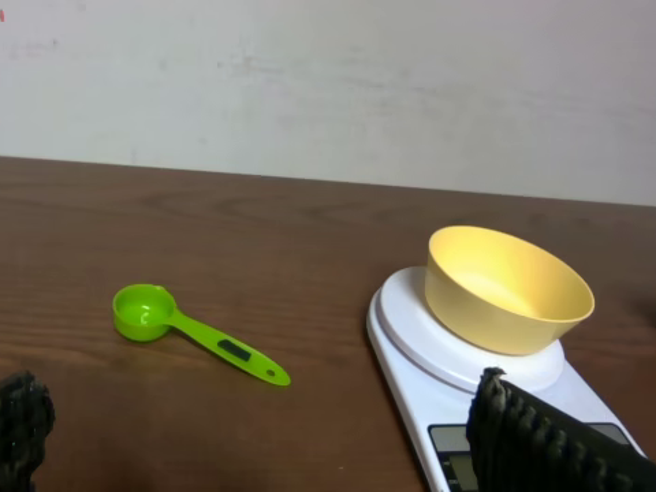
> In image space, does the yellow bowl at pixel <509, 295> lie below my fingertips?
no
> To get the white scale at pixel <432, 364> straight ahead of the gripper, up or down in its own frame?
down
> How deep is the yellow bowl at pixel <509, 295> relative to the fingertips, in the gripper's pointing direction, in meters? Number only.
0.244
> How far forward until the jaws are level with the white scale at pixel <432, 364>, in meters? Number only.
0.168
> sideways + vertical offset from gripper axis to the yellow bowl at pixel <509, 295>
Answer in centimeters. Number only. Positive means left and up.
[-20.5, -12.8]
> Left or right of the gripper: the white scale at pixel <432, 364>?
right
